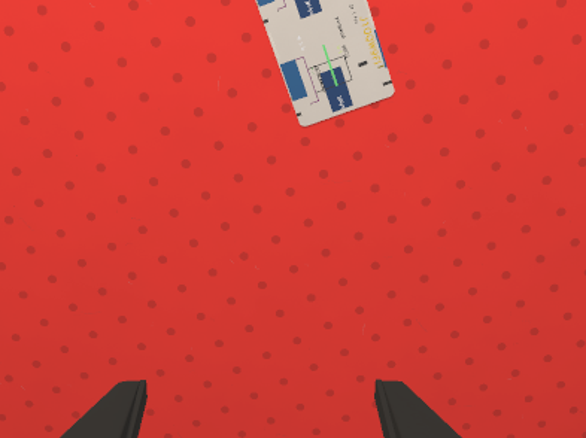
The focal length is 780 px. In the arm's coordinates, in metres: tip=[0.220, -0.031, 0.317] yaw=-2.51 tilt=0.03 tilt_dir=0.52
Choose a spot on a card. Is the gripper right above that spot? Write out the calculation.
Card: at (321, 30)
Where the gripper would land: (278, 86)
Gap right in the image ≈ 0.022 m
Gap up in the image ≈ 0.030 m
Image right, in the arm's axes = (cos(yaw), sin(yaw)) = (cos(-2.51), sin(-2.51)) = (-0.807, -0.590)
Image up, in the arm's axes = (-sin(yaw), cos(yaw)) = (0.590, -0.807)
Move = gap right × image right + gap up × image up = 0.022 × (-0.807, -0.590) + 0.030 × (0.590, -0.807) = (0.000, -0.037) m
Goal = tip + move = (0.220, -0.031) + (0.000, -0.037) = (0.220, -0.068) m
Distance to move = √(0.000² + (-0.037)²) = 0.037 m
Lined up (within 0.02 m)? 0.037 ≥ 0.02, so no
